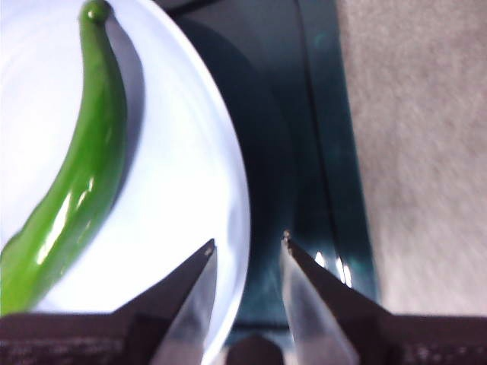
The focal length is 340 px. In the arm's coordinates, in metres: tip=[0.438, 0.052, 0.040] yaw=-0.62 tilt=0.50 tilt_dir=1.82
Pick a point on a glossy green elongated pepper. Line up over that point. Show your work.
Glossy green elongated pepper: at (73, 209)
Spot straight below the gripper: (249, 247)
Gap right in the image ≈ -0.076 m
Gap up in the image ≈ 0.012 m
Image right, in the arm's axes = (cos(yaw), sin(yaw)) = (cos(-0.62), sin(-0.62)) = (0.814, -0.581)
Image up, in the arm's axes = (-sin(yaw), cos(yaw)) = (0.581, 0.814)
Move = gap right * image right + gap up * image up = -0.076 * (0.814, -0.581) + 0.012 * (0.581, 0.814) = (-0.055, 0.054) m
Goal = tip + move = (0.438, 0.052) + (-0.055, 0.054) = (0.383, 0.106) m
Distance to move = sqrt((-0.055)^2 + 0.054^2) = 0.077 m
Lined up before the move (within 0.02 m)? 0.077 >= 0.02, so no
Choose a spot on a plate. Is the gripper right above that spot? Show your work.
Plate: at (183, 197)
Spot straight below the gripper: (249, 247)
Gap right in the image ≈ -0.037 m
Gap up in the image ≈ 0.017 m
Image right, in the arm's axes = (cos(yaw), sin(yaw)) = (cos(-0.62), sin(-0.62)) = (0.814, -0.581)
Image up, in the arm's axes = (-sin(yaw), cos(yaw)) = (0.581, 0.814)
Move = gap right * image right + gap up * image up = -0.037 * (0.814, -0.581) + 0.017 * (0.581, 0.814) = (-0.020, 0.035) m
Goal = tip + move = (0.438, 0.052) + (-0.020, 0.035) = (0.418, 0.087) m
Distance to move = sqrt((-0.020)^2 + 0.035^2) = 0.040 m
Lined up (within 0.02 m)? 0.040 >= 0.02, so no
